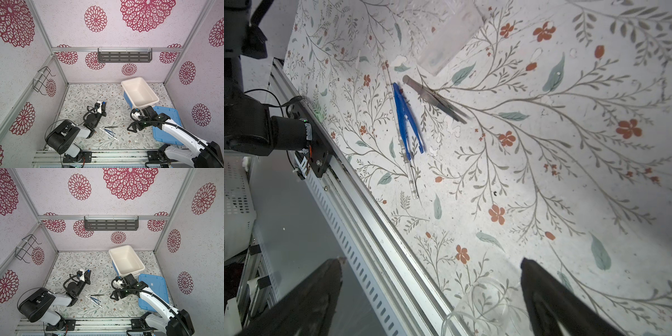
Operator: Please estimate how far the thin white stick at (411, 177) lies ahead of the gripper tips along its pointing axis. (Unit: meters) Return JSON.
Robot: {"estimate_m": 0.161}
Operator: Please estimate how far the metal rail at (368, 221) lies ahead of the gripper tips along its pointing axis. (Unit: meters) Return JSON.
Robot: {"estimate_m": 0.177}
Operator: Relative to where the hand is now, is the metal rail at (368, 221) left or right? Return JSON.
Robot: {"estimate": "left"}
Operator: How big is the sideways gap from the hand to the thin white stick at (411, 177), and which way (meters)? Return JSON. Positive means right.
Robot: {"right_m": -0.024}
